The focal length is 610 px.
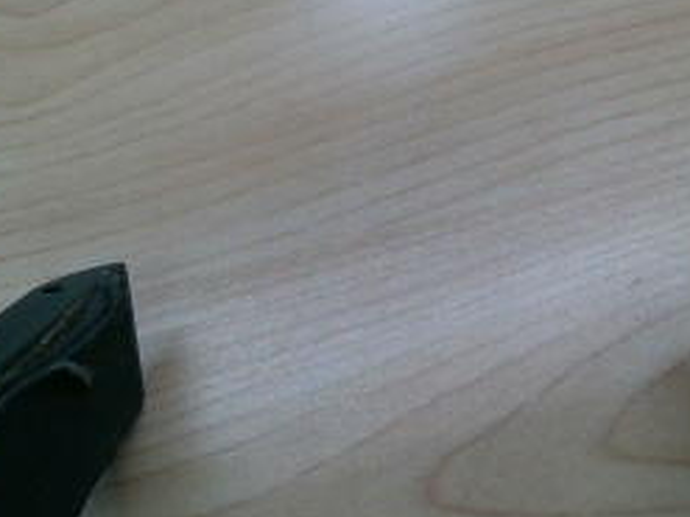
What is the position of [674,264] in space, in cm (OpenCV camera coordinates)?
(5.7, 0.1, 10.2)

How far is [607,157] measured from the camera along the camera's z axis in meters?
0.112

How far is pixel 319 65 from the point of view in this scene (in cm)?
12.5

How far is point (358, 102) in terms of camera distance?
12.0 cm

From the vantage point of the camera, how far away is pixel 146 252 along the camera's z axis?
108mm

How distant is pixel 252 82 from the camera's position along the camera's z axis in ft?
0.407

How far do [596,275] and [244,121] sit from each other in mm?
71

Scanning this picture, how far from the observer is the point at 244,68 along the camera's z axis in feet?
0.413

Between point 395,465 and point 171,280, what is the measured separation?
49 millimetres

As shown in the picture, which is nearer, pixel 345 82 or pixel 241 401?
pixel 241 401

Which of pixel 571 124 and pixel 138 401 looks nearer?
pixel 138 401

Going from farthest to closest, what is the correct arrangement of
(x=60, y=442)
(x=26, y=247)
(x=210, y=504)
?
(x=26, y=247) → (x=210, y=504) → (x=60, y=442)

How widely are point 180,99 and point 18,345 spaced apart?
72 mm

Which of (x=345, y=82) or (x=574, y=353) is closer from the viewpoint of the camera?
(x=574, y=353)

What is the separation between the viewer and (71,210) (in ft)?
0.370

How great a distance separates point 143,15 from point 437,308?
0.090m

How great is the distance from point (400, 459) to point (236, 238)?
4.7cm

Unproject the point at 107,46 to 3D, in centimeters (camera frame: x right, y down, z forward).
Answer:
(-4.9, -4.4, 13.0)

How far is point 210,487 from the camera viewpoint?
9.0cm

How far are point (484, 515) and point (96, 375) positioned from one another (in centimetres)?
5.7

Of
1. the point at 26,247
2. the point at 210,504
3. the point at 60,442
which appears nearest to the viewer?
the point at 60,442

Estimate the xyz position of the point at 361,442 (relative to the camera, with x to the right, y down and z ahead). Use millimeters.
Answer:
(3, 28, 92)

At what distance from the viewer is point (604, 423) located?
91 mm
